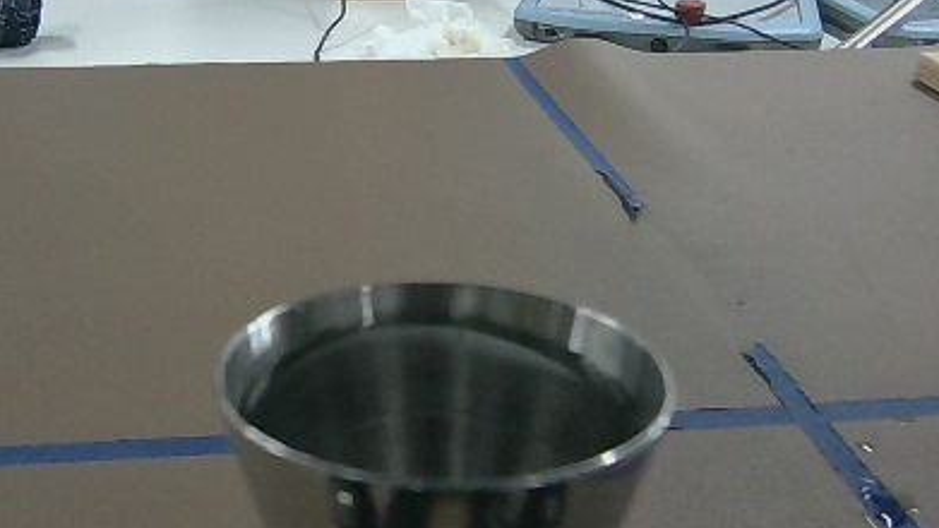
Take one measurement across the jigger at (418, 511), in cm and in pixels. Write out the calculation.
Real span ≈ 5.0 cm
Edge pixels: (260, 511), (625, 511)
Apparent span = 625 - 260 = 365 px
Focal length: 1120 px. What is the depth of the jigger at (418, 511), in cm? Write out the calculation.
Depth = focal length · real span / apparent span = 1120 · 5.0 / 365 = 15.3 cm
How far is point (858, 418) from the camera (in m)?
0.352
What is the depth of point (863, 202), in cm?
50.8
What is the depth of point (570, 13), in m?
1.129
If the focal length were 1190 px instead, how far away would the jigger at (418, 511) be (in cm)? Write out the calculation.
Depth = focal length · real span / apparent span = 1190 · 5.0 / 365 = 16.3 cm
